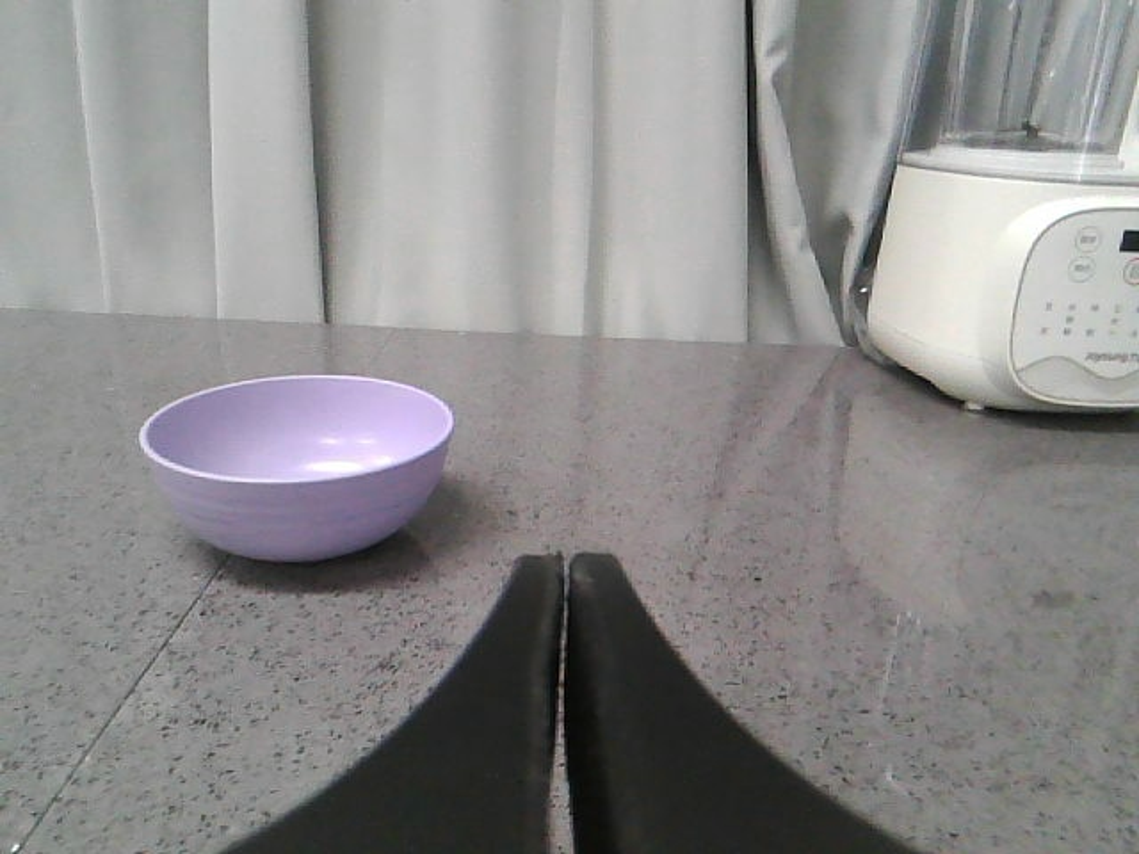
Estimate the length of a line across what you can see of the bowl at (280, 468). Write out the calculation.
Actual size ~ 11.6 cm
Opposite edges: (152, 468), (442, 468)
Size in pixels = 442 - 152 = 290 px
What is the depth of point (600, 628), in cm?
9.5
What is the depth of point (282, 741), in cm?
28.9
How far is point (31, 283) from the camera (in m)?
0.79
